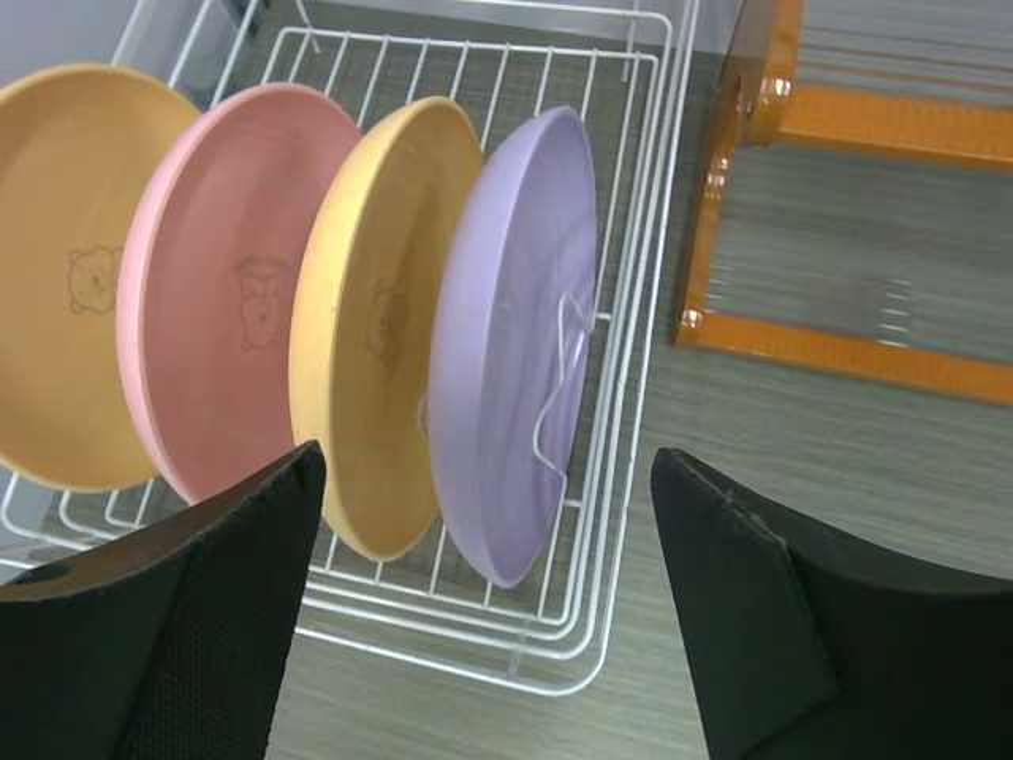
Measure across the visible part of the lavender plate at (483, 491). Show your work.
Actual size ≈ 15.8 cm
Edge pixels: (479, 570), (542, 114)
Size in the image = √((542 - 479)² + (570 - 114)²) = 460 px
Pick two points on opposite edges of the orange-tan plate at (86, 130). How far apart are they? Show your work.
Actual size ≈ 18.7 cm
Edge pixels: (98, 65), (98, 490)
Size in the image = 490 - 65 = 425 px
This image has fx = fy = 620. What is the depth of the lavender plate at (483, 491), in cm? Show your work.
Distance from the camera = focal length × actual size / size in the image = 620 × 15.8 / 460 = 21.3 cm
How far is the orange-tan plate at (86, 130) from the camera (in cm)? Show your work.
Distance from the camera = focal length × actual size / size in the image = 620 × 18.7 / 425 = 27.3 cm
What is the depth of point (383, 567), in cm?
35.3
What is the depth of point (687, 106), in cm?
40.9
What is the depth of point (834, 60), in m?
0.386
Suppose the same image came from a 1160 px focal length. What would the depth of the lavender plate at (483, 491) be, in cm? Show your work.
Distance from the camera = focal length × actual size / size in the image = 1160 × 15.8 / 460 = 39.8 cm
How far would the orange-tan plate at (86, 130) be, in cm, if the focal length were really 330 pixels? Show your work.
Distance from the camera = focal length × actual size / size in the image = 330 × 18.7 / 425 = 14.5 cm
